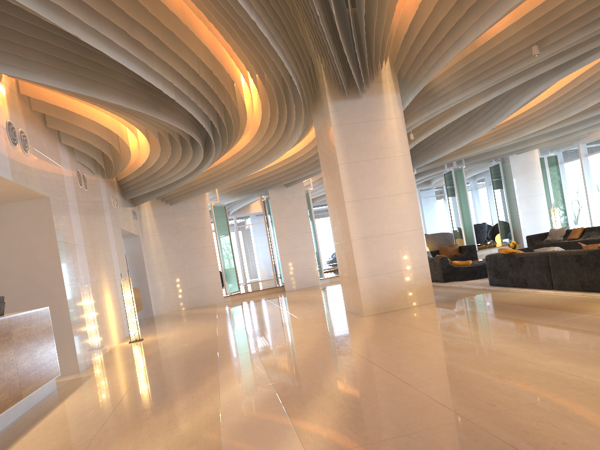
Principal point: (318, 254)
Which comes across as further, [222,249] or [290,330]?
[222,249]

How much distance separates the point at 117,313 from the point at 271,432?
8416mm

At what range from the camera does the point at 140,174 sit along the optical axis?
43.0 feet

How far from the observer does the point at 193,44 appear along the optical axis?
6.40 meters

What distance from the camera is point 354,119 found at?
846 cm

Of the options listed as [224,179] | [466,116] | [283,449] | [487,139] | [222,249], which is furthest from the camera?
[222,249]

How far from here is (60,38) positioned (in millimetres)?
5673

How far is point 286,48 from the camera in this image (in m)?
6.42

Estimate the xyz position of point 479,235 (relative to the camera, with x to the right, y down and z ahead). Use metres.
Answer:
(7.14, -0.85, 22.95)

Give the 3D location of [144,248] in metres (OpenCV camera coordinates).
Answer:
(-5.75, -0.21, 17.21)

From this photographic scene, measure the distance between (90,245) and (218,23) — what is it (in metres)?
5.52

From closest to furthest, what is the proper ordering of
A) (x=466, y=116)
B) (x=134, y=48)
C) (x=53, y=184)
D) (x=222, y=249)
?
(x=134, y=48), (x=53, y=184), (x=466, y=116), (x=222, y=249)

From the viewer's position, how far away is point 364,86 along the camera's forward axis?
27.9 feet

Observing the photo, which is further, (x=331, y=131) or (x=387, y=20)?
(x=331, y=131)

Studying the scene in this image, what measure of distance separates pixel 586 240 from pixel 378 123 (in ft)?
24.4

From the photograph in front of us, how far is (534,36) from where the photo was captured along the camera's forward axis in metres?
7.63

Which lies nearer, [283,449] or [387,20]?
[283,449]

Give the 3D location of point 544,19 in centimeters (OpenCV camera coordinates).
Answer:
(316, -329, 725)

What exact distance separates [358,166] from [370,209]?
0.72m

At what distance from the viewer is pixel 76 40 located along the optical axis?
5.79 meters

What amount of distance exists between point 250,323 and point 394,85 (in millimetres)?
5119

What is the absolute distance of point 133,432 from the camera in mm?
4130

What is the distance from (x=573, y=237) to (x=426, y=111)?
6.39 metres
